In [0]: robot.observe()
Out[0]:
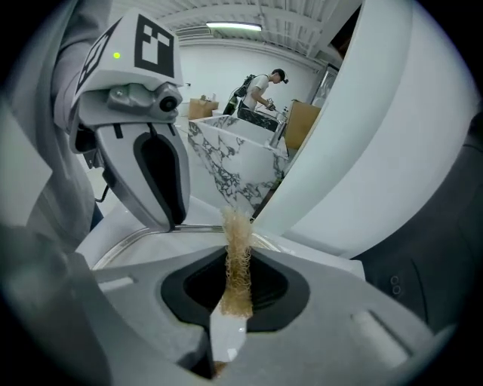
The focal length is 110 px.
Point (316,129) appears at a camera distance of 0.243 meters.
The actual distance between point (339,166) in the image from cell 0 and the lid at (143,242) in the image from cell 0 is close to 0.296 meters.
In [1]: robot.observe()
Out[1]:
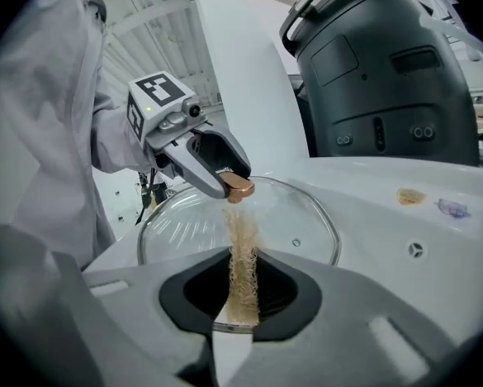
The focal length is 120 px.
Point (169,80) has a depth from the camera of 0.121 meters.
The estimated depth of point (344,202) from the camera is 0.154 meters.
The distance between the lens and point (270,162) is 0.402 meters.
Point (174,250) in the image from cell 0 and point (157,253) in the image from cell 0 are 0.026 meters apart.
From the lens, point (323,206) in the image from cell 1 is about 0.201 meters away.
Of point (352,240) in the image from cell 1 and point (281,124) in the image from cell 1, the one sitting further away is point (281,124) in the image from cell 1.
